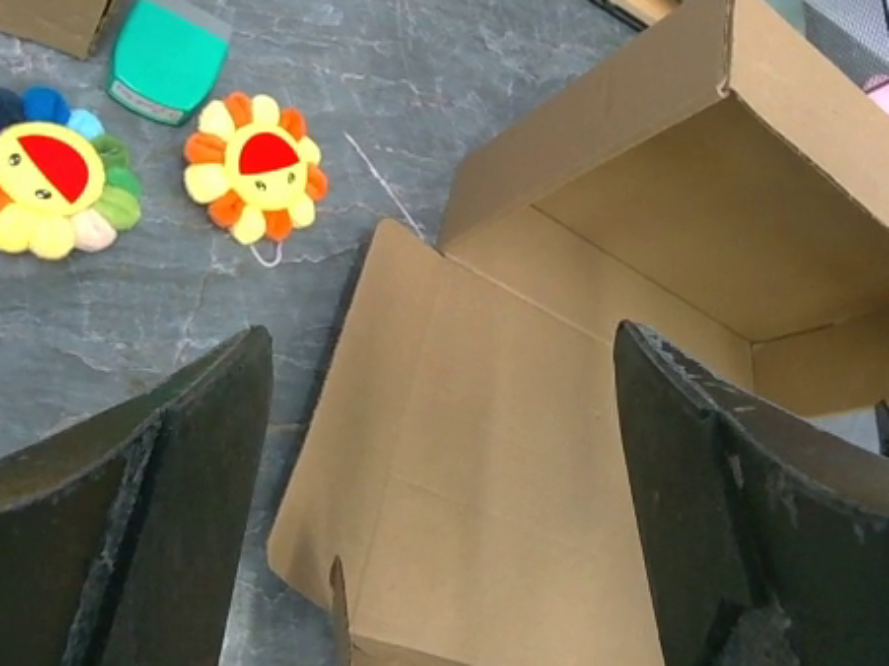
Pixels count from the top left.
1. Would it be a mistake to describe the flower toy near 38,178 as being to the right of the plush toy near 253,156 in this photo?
Yes.
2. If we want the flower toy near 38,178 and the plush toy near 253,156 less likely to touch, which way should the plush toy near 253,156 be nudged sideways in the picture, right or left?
Right.
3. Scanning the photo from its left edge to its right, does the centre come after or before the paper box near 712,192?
Before.
